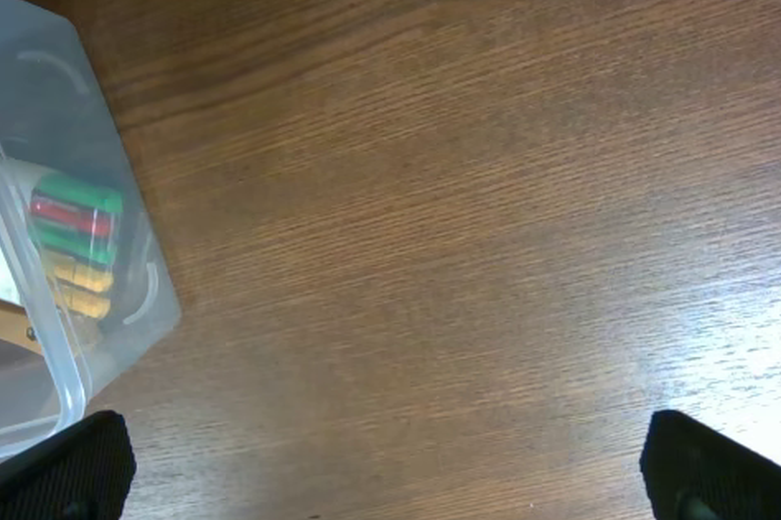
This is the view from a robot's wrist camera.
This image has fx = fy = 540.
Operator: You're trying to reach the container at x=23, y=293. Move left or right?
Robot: Left.
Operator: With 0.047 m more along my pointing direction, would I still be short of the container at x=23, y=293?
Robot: Yes.
